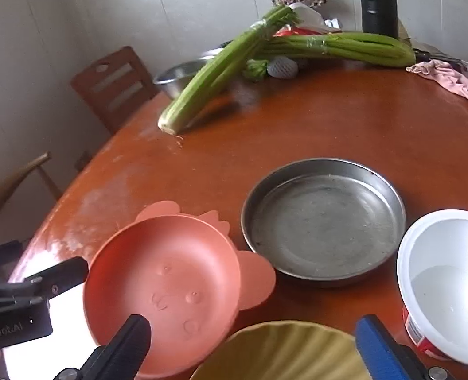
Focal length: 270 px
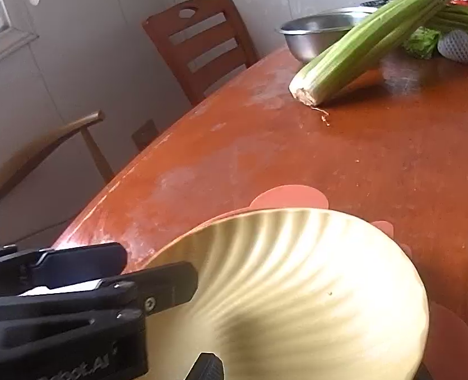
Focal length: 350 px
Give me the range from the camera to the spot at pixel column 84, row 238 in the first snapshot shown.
30.5 cm.
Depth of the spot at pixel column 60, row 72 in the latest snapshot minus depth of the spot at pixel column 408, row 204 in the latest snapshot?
72.5 cm.
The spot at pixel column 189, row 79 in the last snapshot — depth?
104.8 cm.
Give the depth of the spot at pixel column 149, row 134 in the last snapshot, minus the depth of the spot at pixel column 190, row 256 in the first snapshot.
105.9 cm.
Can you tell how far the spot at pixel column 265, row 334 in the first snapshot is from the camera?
14.6 cm.
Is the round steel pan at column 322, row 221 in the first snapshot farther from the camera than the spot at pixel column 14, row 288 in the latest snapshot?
Yes.
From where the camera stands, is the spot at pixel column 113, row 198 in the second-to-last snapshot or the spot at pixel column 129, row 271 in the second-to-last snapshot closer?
The spot at pixel column 129, row 271 in the second-to-last snapshot.
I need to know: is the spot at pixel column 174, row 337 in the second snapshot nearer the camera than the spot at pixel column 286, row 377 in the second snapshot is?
No.
